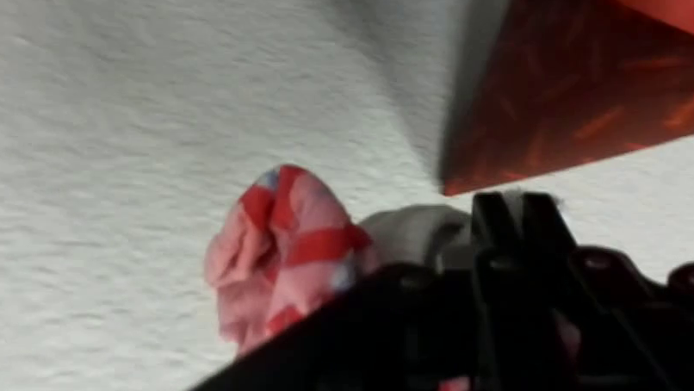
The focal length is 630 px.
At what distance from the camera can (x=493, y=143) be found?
0.338m

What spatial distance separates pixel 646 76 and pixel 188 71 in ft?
0.685

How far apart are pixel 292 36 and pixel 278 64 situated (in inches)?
0.80

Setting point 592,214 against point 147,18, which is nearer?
point 147,18

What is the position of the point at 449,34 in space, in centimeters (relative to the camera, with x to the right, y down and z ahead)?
(6.6, -10.5, 40.2)

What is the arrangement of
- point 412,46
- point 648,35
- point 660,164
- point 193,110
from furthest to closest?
point 660,164 > point 412,46 > point 193,110 > point 648,35

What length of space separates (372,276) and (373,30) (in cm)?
27.3

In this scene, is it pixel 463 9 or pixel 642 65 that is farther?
pixel 463 9

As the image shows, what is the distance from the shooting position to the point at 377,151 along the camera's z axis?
13.69 inches

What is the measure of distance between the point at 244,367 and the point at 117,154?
0.666 ft

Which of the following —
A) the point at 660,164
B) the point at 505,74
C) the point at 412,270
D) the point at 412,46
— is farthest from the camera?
the point at 660,164

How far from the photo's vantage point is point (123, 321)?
264mm

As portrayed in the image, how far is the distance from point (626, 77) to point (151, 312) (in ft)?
0.741

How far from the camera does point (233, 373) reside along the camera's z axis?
0.098m

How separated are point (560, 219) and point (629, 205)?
32.5cm

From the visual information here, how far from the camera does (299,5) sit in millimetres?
349

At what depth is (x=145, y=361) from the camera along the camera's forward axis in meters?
0.264

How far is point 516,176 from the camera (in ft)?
1.108

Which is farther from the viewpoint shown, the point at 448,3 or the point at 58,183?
the point at 448,3

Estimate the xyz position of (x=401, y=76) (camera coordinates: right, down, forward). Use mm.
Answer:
(33, -71, 371)

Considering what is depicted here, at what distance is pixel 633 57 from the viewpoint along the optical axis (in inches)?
10.36

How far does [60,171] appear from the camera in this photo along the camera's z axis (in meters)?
0.267

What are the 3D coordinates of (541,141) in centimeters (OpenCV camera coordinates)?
(9.9, -2.7, 31.4)
